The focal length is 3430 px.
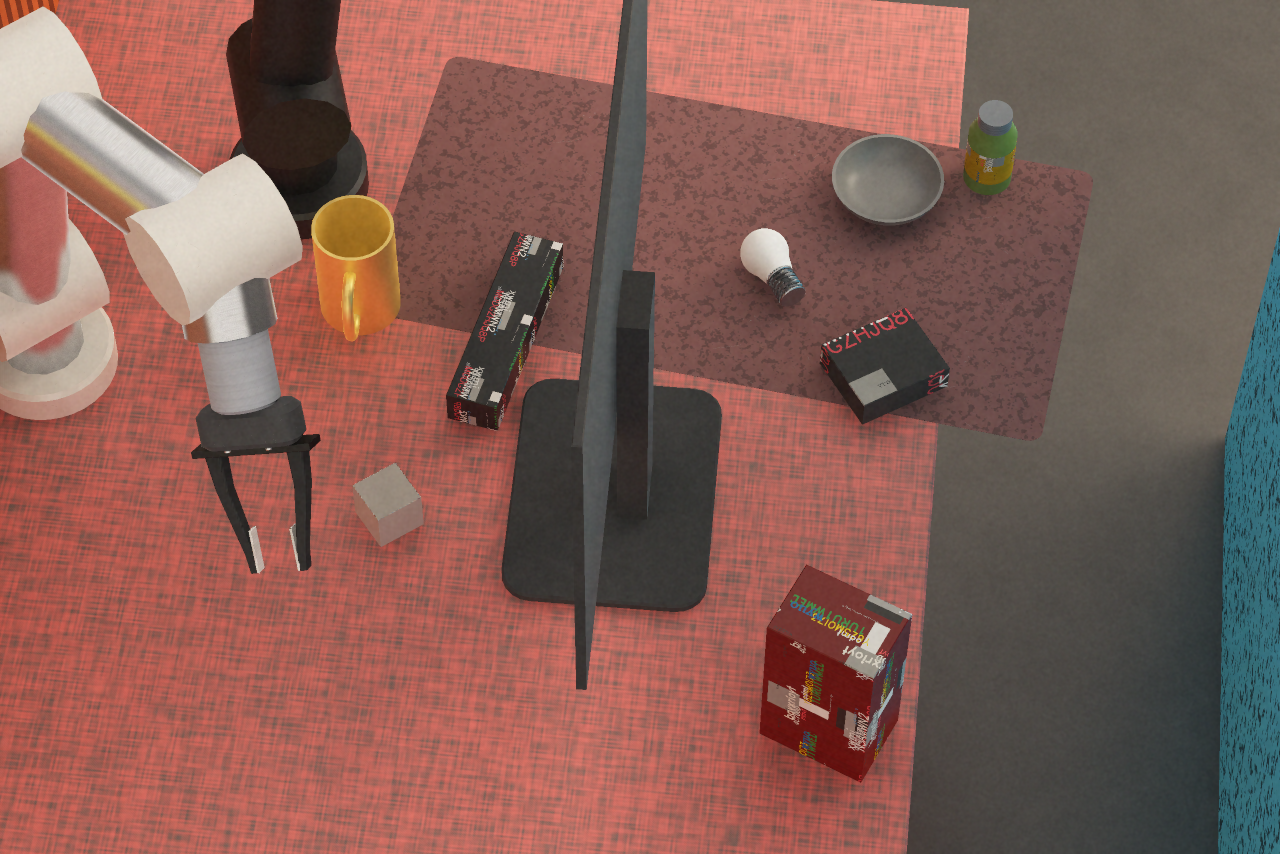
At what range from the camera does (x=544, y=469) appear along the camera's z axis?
2880 mm

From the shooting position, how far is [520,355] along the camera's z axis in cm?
292.7

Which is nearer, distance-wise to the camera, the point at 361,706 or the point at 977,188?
the point at 361,706

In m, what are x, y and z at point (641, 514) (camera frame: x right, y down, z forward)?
(0.001, 0.073, 2.847)

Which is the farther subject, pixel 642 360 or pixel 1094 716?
pixel 1094 716

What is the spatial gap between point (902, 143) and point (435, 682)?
2.213 ft

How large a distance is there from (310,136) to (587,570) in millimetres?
601

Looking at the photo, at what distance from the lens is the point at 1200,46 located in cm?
403.9

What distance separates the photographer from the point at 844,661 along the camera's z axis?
2.596m

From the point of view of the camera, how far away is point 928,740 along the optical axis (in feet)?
11.529

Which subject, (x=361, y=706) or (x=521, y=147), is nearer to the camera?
(x=361, y=706)

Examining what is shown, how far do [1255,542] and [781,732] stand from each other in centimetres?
82.3

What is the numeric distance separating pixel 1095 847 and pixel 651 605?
82.8 centimetres

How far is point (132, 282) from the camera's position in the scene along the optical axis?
3001 mm

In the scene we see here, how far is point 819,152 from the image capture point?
10.124 ft

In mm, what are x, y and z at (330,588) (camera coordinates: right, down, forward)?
(-255, 133, 2825)

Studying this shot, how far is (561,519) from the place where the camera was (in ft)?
9.358
